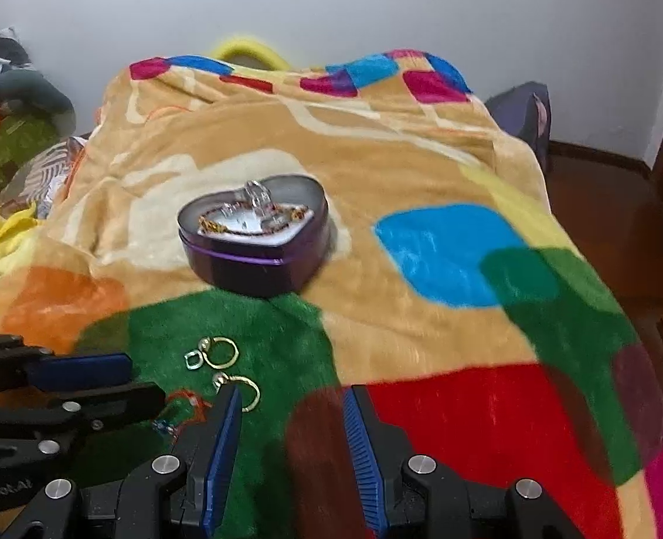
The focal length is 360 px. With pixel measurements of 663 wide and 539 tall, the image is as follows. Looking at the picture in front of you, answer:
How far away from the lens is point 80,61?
3.742 ft

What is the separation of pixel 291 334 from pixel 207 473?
0.115 metres

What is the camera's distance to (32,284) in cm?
19.8

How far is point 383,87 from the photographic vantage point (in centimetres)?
63.5

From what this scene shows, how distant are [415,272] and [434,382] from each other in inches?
3.05

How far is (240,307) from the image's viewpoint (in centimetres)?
20.1

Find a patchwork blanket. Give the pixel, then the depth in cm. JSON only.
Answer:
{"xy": [446, 265], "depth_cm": 21.5}

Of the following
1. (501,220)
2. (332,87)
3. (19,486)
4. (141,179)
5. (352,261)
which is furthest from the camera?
(332,87)

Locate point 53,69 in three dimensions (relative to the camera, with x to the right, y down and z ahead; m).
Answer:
(-1.253, -1.008, 1.134)

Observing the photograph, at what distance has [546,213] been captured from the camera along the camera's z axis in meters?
0.287

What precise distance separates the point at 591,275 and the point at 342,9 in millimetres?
1324

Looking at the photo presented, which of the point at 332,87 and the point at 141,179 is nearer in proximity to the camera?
the point at 141,179

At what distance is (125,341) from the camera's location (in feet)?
0.604

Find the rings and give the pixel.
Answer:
[221, 379]

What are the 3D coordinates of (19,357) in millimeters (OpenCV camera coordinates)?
(-147, 38, 120)

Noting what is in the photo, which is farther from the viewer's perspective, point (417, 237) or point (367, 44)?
point (367, 44)

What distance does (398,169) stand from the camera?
305mm

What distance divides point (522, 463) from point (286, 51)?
1.473 metres

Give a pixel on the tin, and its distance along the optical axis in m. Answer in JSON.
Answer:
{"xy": [253, 259], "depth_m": 0.191}

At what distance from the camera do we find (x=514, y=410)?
138 mm
